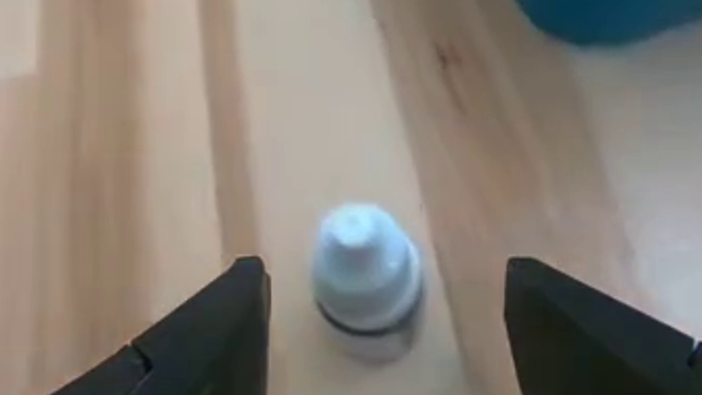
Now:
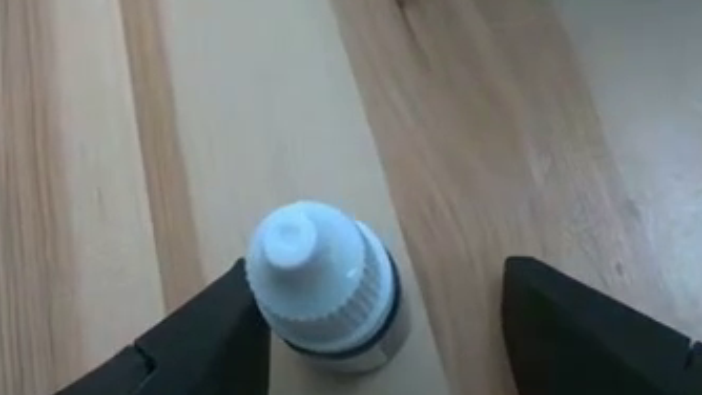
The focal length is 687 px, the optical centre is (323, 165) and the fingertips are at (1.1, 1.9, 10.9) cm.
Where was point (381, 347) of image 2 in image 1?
[402, 339]
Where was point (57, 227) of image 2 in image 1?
[136, 229]
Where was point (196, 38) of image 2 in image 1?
[267, 77]
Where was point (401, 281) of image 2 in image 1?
[425, 284]
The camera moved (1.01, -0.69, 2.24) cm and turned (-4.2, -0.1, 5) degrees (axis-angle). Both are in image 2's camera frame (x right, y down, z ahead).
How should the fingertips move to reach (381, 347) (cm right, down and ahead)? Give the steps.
In image 1: (402, 339)
Lens distortion: small
Corrected for the turn = (402, 339) rotated by (4.2, 0.1, -5) degrees = (414, 279)
Parallax in y = 279 - 347 = -68 px
Pixels from centre = 279 - 165 = 114 px
Depth = (focal length * move down - pixels from centre * move ahead) / parallax = (687 * (-0.69) - 114 * 2.24) / (-68) = (-474.03 - 255.36) / (-68) = -729.39 / (-68) = 10.7 cm
Right of the camera = (x - centre x) * depth / focal length = (381 - 323) * 10.7 / 687 = 0.9 cm
Down from the camera = (y - centre y) * depth / focal length = (347 - 165) * 10.7 / 687 = 2.8 cm
From the fingertips = (right, down, depth) - fingertips = (0.9, 2.8, 10.7) - (1.1, 1.9, 10.9) = (-0.2, 0.9, -0.2) cm
If I closed now, would that point be between the fingertips? yes
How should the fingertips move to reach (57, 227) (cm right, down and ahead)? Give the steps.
In image 1: (136, 229)
Lens distortion: small
Corrected for the turn = (136, 229) rotated by (4.2, 0.1, -5) degrees = (142, 194)
Parallax in x = 142 - 57 = 85 px
Pixels from centre = 142 - 323 = -181 px
Depth = (focal length * move right - pixels from centre * move ahead) / parallax = (687 * 1.01 - (-181) * 2.24) / 85 = (693.87 - (-405.44)) / 85 = 1099.31 / 85 = 12.9 cm
Right of the camera = (x - centre x) * depth / focal length = (57 - 323) * 12.9 / 687 = -5.0 cm
Down from the camera = (y - centre y) * depth / focal length = (227 - 165) * 12.9 / 687 = 1.2 cm
From the fingertips = (right, down, depth) - fingertips = (-5.0, 1.2, 12.9) - (1.1, 1.9, 10.9) = (-6.1, -0.7, 2.0) cm
If I closed now, would that point be between the fingertips? no
